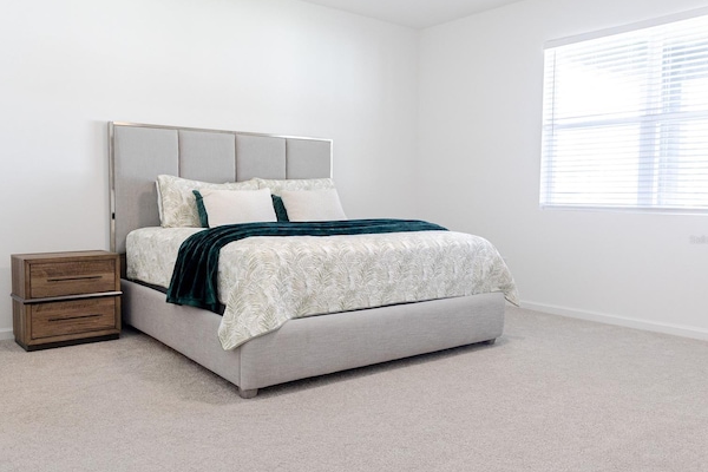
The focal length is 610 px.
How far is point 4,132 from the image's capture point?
3.84 meters

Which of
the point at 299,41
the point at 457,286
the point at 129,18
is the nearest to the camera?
the point at 457,286

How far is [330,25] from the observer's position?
5.43 meters

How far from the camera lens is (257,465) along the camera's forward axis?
2111 mm

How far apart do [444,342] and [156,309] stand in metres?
1.71

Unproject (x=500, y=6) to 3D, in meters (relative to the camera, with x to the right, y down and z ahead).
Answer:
(1.27, -1.98, 5.27)

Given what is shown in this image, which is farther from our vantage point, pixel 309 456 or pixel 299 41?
pixel 299 41

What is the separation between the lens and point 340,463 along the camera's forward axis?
2134 mm

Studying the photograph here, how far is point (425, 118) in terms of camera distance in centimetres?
606

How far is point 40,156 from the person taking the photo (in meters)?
3.98

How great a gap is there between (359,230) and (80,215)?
78.3 inches

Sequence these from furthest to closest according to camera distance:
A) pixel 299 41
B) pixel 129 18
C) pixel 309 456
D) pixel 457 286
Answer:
pixel 299 41 → pixel 129 18 → pixel 457 286 → pixel 309 456

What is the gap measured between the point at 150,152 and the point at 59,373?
179 centimetres

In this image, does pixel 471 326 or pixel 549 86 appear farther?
pixel 549 86

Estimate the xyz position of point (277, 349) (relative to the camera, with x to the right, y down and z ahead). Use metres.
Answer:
(-0.35, 0.53, 2.82)

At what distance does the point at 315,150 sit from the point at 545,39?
2.11m

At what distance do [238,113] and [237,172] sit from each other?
49 cm

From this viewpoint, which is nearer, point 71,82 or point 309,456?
point 309,456

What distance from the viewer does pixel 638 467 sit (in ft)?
6.97

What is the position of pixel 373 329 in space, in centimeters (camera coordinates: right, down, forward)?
(10, 49, 317)

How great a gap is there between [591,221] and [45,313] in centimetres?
386

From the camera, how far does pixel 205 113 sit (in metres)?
4.72

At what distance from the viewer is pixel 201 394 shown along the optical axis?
285 cm
